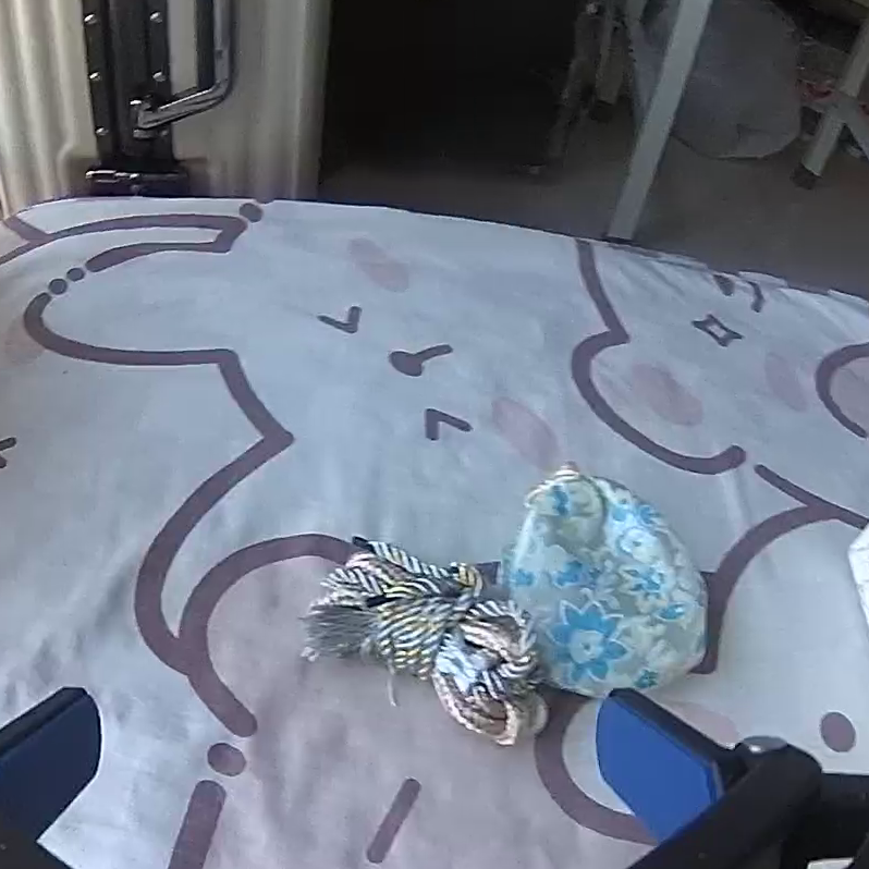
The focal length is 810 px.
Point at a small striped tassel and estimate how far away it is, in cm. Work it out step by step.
Position in the image: (396, 611)
Edge pixels: (325, 583), (540, 679)
Apparent span = sqrt((540 - 325)**2 + (679 - 583)**2) = 235 px
True span ~ 8.9 cm
Depth = focal length * true span / apparent span = 810 * 8.9 / 235 = 30.7 cm
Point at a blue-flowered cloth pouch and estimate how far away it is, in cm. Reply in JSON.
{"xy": [614, 597], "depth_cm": 31.7}
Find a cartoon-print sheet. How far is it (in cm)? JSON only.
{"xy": [148, 419], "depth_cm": 39.1}
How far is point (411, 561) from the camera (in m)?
0.32
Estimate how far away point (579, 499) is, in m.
0.34
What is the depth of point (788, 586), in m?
0.36
